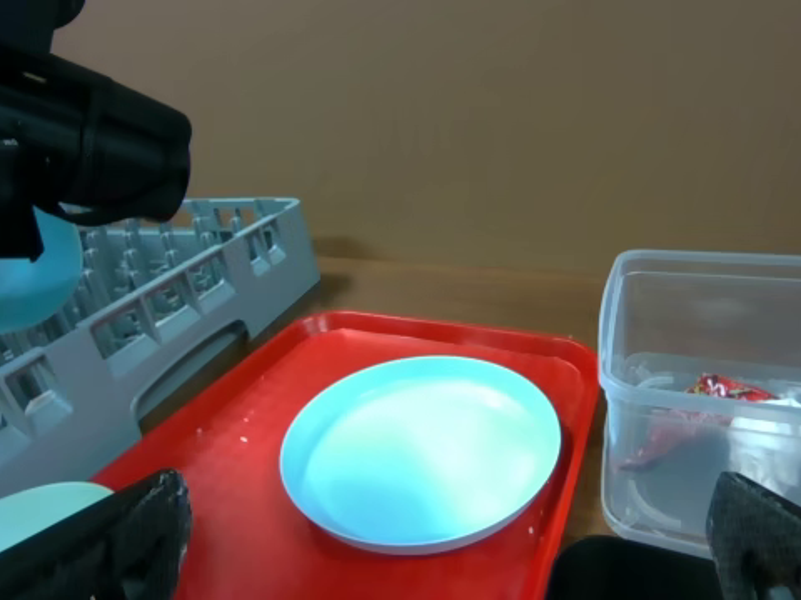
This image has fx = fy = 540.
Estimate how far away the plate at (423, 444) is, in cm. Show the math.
True span ≈ 18.0 cm
Opposite edges: (281, 455), (558, 455)
Apparent span = 558 - 281 = 277 px
Depth = focal length × true span / apparent span = 540 × 18.0 / 277 = 35.1 cm
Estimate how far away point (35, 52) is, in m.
0.244
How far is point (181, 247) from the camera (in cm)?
66.1
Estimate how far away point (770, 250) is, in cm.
54.3
